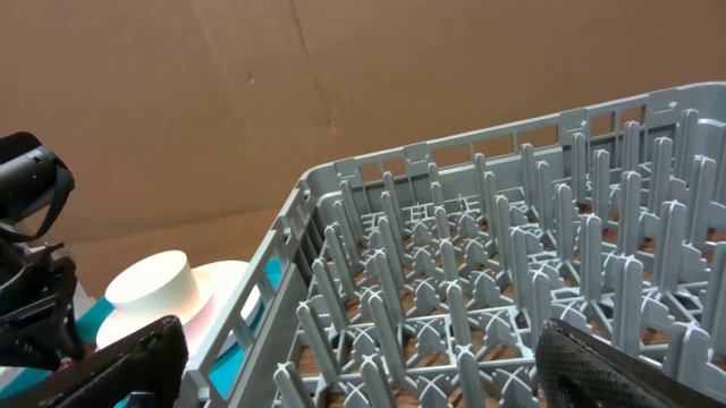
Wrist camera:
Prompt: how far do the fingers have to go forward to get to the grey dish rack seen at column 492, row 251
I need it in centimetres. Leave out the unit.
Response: 25.8

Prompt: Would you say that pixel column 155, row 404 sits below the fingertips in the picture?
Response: yes

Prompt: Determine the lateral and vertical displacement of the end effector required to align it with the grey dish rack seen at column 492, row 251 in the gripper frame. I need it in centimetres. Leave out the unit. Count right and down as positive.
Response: (13.7, 13.5)

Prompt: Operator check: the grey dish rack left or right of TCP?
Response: right

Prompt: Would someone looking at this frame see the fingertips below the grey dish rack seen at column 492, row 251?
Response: yes

